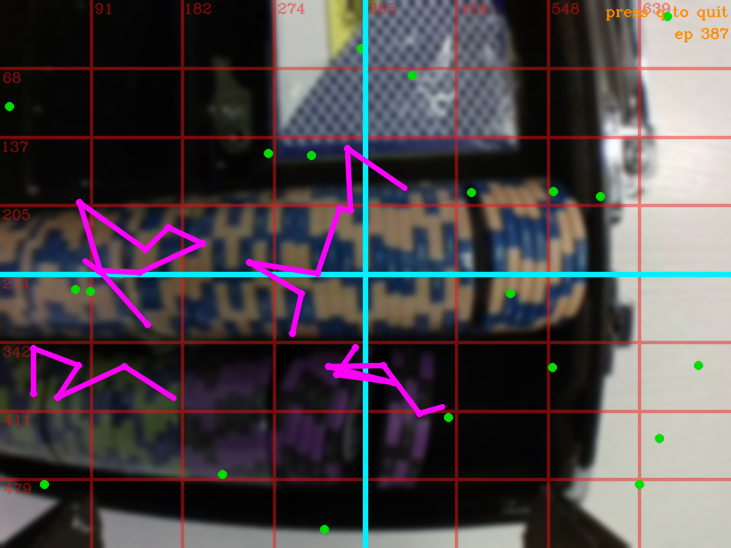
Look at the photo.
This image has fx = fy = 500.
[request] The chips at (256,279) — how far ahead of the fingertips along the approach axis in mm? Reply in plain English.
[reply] 41 mm in the pointing direction.
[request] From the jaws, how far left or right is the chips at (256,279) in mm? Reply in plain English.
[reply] 13 mm to the left to line up with the chips at (256,279).
